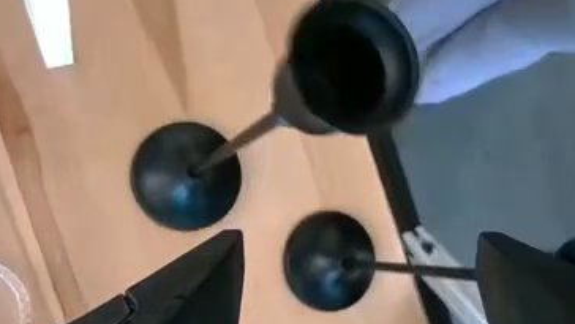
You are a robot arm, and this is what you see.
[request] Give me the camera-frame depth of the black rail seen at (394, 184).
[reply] It's about 38.7 centimetres away.
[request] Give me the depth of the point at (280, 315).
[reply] It's about 34.2 centimetres away.
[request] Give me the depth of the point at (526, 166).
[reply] It's about 155.9 centimetres away.
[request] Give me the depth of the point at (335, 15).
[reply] It's about 11.6 centimetres away.
